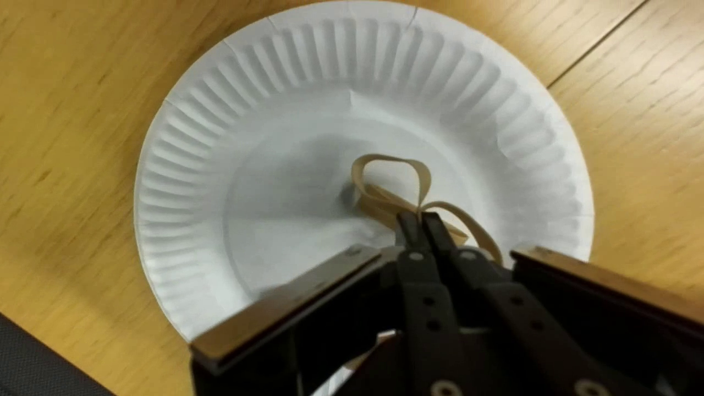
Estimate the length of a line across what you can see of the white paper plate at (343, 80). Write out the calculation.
Actual span ≈ 20.4 cm
Edge pixels: (135, 195), (558, 109)
Span in pixels = √((558 - 135)² + (195 - 109)²) = 432 px
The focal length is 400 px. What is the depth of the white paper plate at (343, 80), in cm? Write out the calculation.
Depth = focal length × actual span / span in pixels = 400 × 20.4 / 432 = 18.9 cm
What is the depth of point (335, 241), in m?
0.216
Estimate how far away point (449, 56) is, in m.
0.175
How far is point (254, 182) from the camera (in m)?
0.209
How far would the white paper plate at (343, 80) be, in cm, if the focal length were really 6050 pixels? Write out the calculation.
Depth = focal length × actual span / span in pixels = 6050 × 20.4 / 432 = 285.7 cm
